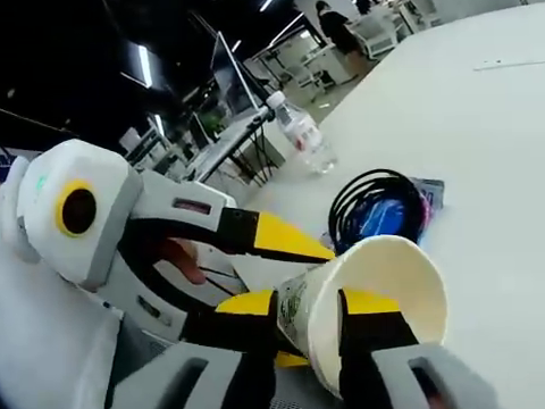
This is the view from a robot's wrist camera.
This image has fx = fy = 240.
If the true camera distance of the paper cup at [419, 298] were mistakenly recorded as the distance of the bottle at [298, 126], would the recorded value for the bottle at [298, 126] be too low or too high?
Options: too low | too high
too low
Does nudging the bottle at [298, 126] on its right side, as the camera sees it, move it farther or closer, relative to the paper cup at [419, 298]?
Options: closer | farther
farther
A vertical line sweeps across the photo from right to left. Which does it reach last, the bottle at [298, 126] or the paper cup at [419, 298]?
Options: the bottle | the paper cup
the bottle
